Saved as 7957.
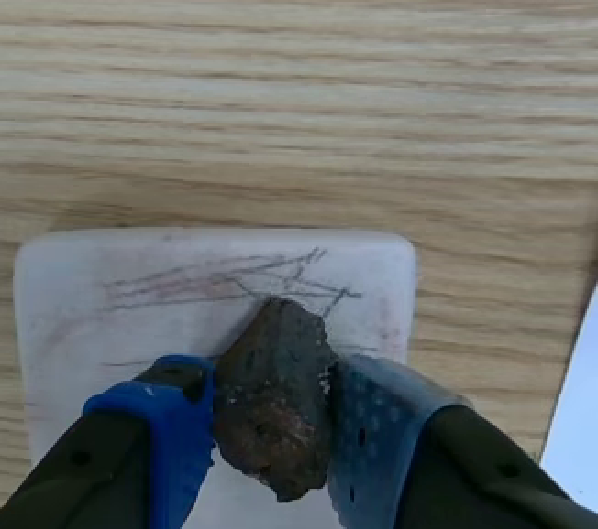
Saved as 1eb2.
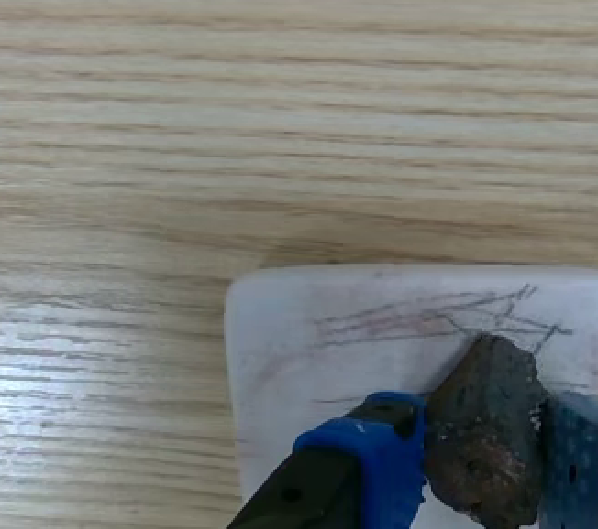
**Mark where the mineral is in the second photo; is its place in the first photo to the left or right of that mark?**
Left.

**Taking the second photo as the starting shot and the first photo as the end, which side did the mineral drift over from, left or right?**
Right.

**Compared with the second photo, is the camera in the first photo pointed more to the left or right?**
Right.

